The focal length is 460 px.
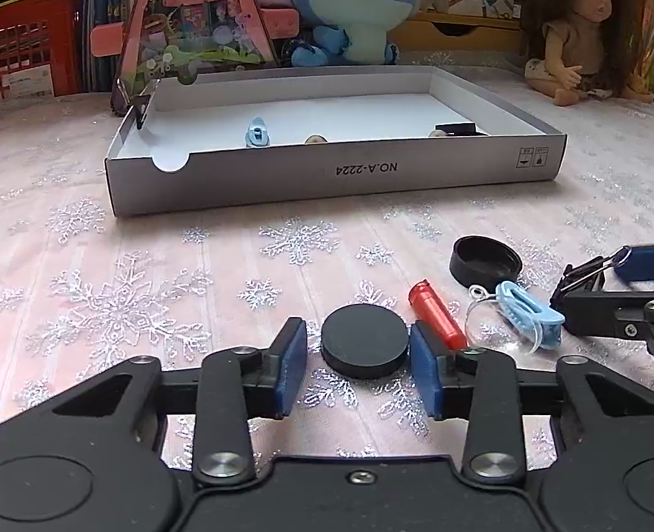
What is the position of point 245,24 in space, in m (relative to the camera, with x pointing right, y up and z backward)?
(-0.086, 0.239, -0.416)

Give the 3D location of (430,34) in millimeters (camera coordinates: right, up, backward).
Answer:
(139, 314, -564)

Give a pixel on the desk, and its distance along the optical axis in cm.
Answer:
[54,275], 20.1 cm

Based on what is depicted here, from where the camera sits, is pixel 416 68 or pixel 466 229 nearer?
pixel 466 229

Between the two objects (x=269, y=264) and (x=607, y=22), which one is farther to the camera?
(x=607, y=22)

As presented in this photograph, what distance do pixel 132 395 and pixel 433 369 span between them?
7.0 cm

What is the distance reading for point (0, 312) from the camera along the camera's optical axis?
175mm

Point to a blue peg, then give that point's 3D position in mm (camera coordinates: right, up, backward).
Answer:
[530,315], at (80, -21, -171)

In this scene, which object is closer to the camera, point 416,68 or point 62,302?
point 62,302

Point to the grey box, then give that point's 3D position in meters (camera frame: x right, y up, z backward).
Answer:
(334, 178), at (0.004, 0.050, -0.262)

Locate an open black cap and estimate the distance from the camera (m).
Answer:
(484, 257), 0.213 m

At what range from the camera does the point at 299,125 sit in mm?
380

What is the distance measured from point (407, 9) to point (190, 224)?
1.246ft

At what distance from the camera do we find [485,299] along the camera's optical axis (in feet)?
0.636

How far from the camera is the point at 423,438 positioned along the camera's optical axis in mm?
141

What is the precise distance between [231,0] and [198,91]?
0.101 meters

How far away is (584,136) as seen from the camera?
1.302ft

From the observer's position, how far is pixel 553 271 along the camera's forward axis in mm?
216

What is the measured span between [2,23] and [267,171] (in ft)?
1.450

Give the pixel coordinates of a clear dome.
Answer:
(489,324)

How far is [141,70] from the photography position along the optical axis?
16.23 inches

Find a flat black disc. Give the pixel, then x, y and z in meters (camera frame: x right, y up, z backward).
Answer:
(363,341), at (0.013, -0.027, -0.164)

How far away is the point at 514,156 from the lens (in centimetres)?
28.4
